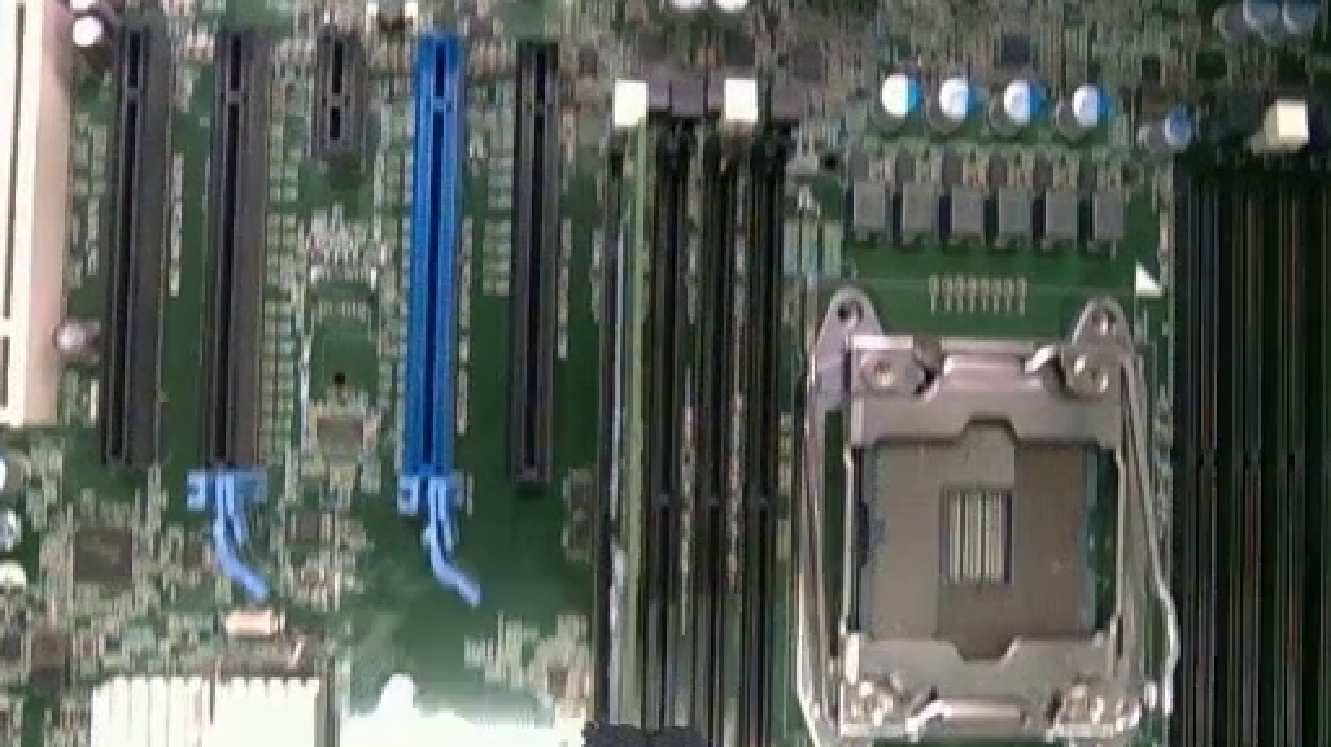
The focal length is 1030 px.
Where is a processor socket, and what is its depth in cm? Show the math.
Position in the image: (976, 470)
Edges: (981, 342), (985, 739)
Size in pixels = sqrt((985 - 981)**2 + (739 - 342)**2) = 397 px
Actual size ~ 8.3 cm
Distance = focal length * actual size / size in pixels = 1030 * 8.3 / 397 = 21.5 cm
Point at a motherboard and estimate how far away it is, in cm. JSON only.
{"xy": [769, 299], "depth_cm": 21.6}
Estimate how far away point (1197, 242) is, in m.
0.218
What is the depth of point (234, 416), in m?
0.209
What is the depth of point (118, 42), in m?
0.204
